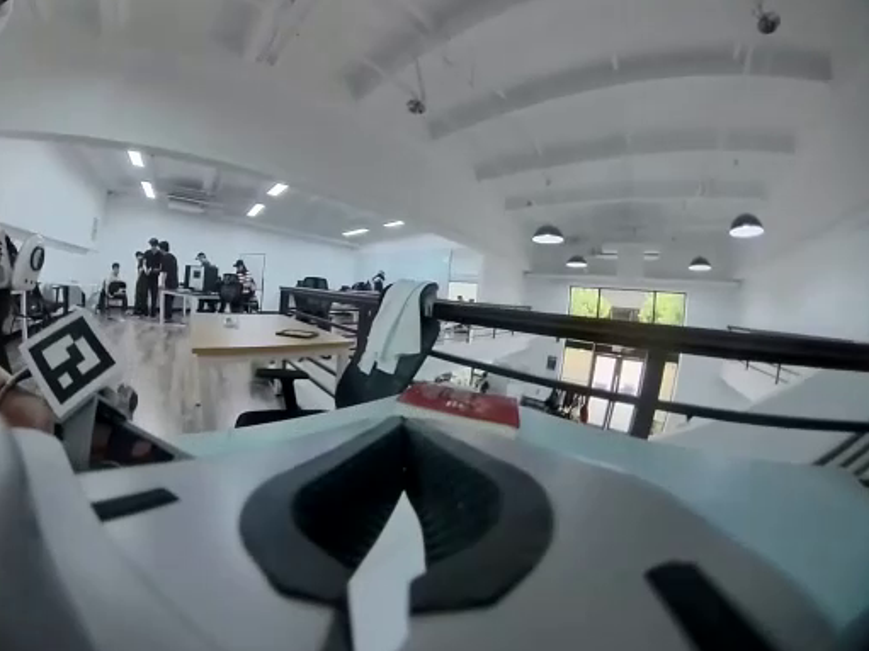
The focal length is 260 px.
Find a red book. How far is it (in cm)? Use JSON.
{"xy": [425, 398], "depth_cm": 58.1}
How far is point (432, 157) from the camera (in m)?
3.955
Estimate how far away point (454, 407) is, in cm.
54.5
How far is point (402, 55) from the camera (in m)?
2.104
